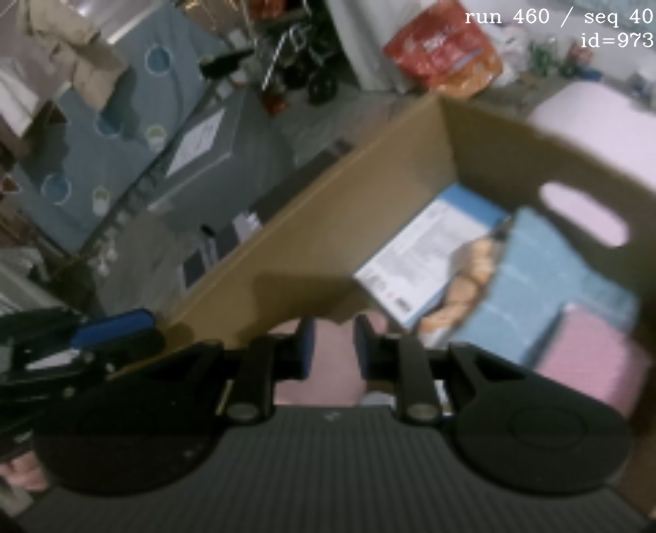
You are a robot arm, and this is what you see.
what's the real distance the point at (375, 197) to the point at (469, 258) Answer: The 3D distance between the point at (375, 197) and the point at (469, 258) comes to 86 mm.
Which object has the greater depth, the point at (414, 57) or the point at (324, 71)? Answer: Between the point at (414, 57) and the point at (324, 71), the more distant from the lens is the point at (324, 71).
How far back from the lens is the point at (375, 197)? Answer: The camera is separated from the point at (375, 197) by 235 mm.
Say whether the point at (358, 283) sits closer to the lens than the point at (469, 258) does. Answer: no
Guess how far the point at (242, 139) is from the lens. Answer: The depth of the point at (242, 139) is 869 mm.
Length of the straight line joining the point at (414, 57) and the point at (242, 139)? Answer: The real-world distance between the point at (414, 57) and the point at (242, 139) is approximately 778 mm.
